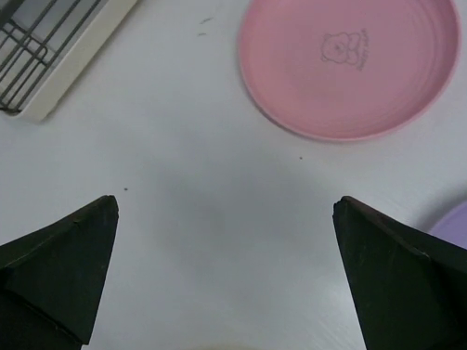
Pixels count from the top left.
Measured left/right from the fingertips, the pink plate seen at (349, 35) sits 4.8 inches right.
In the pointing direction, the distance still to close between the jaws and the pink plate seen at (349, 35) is 9.5 inches.
